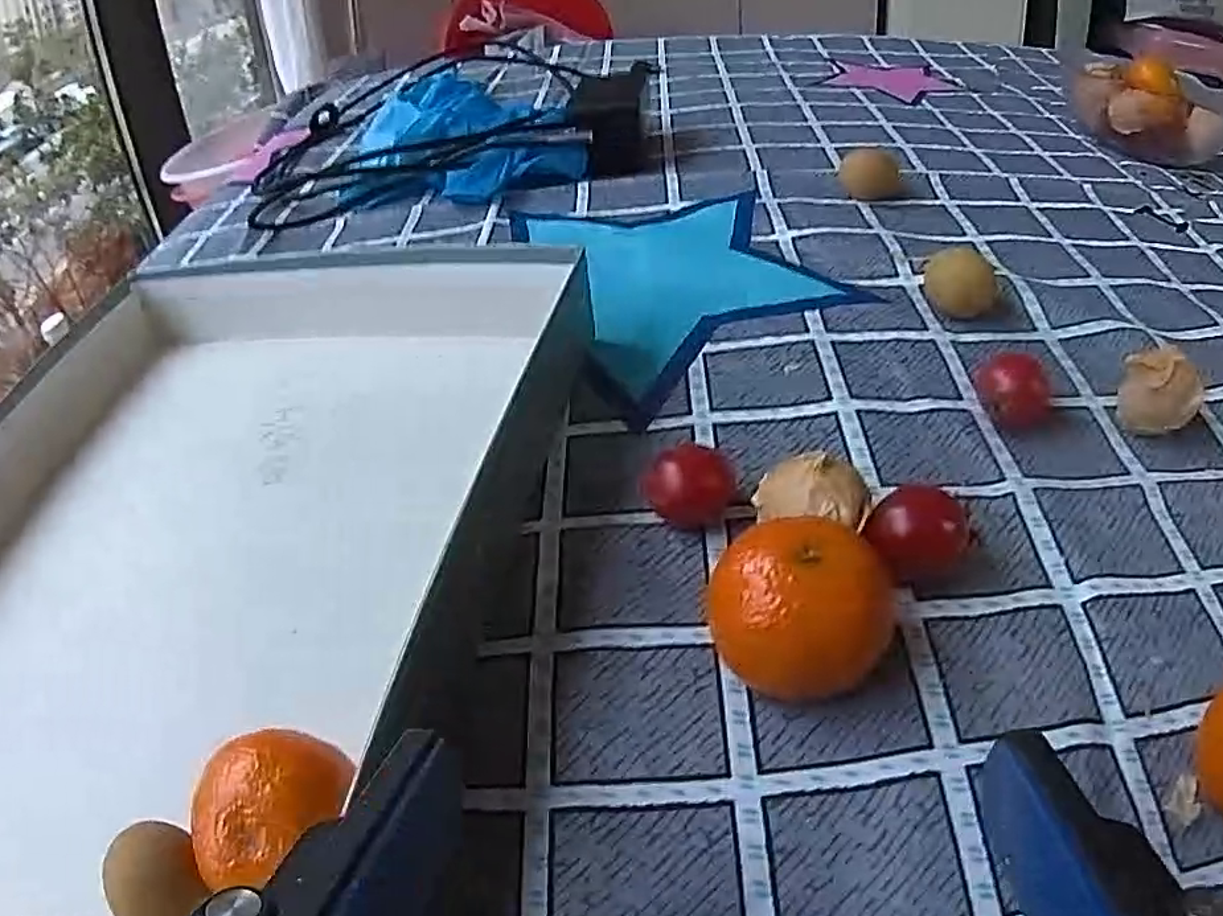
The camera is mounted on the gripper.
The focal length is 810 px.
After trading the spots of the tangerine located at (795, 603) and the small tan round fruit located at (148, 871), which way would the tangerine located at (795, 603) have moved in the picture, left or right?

left

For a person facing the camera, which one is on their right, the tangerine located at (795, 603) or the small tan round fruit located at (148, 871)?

the small tan round fruit

